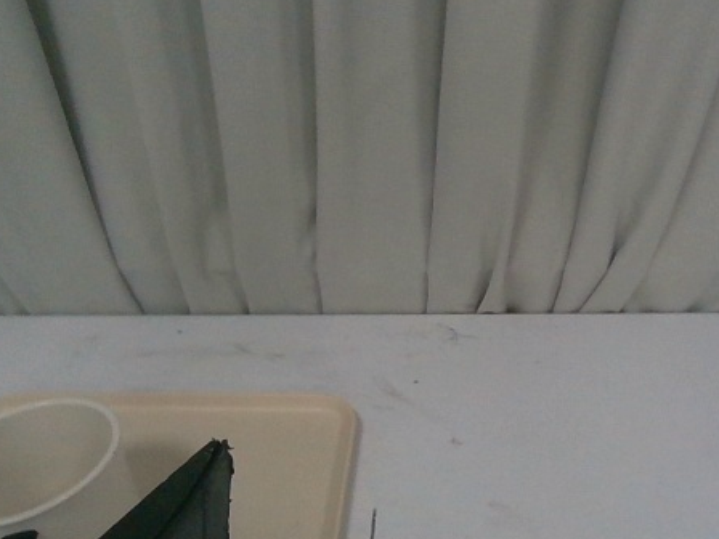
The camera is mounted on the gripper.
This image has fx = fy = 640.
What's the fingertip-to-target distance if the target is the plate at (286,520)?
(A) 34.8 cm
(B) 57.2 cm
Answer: (A) 34.8 cm
